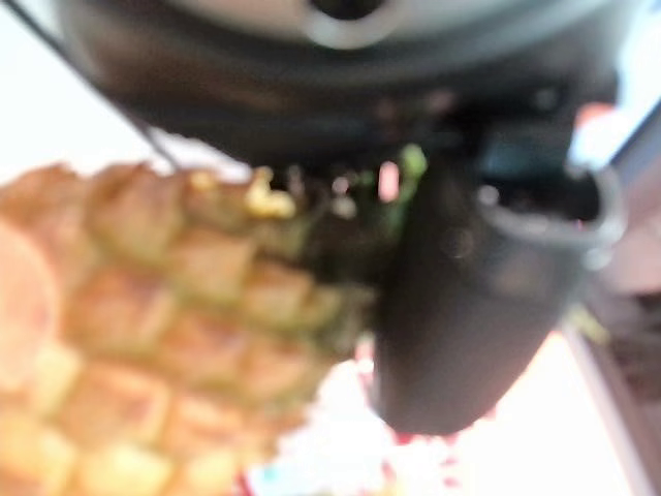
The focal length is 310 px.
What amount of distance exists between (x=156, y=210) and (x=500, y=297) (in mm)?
65

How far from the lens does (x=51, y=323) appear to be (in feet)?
0.198

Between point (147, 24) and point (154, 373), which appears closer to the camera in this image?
point (147, 24)

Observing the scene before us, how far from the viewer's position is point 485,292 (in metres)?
0.046

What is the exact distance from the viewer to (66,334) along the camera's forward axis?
6.1 centimetres

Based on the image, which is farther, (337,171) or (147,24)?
(337,171)

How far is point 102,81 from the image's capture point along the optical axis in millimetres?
51

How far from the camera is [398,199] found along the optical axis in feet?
0.258

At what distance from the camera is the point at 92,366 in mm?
62

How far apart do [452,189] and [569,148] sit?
0.021 metres

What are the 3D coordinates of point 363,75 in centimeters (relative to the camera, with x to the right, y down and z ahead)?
(0.3, -2.7, 4.6)

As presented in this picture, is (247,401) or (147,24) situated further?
(247,401)

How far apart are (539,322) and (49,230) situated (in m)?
0.086

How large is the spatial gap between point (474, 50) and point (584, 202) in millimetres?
27

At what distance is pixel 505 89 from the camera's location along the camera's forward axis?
0.049m

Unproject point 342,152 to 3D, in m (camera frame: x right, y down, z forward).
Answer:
(-0.001, -0.021, 0.062)

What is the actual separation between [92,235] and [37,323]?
2.0cm

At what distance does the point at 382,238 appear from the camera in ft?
0.253

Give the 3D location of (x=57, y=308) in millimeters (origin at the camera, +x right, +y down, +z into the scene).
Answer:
(-56, 9, 60)

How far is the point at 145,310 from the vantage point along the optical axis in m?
0.062

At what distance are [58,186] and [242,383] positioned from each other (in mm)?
54
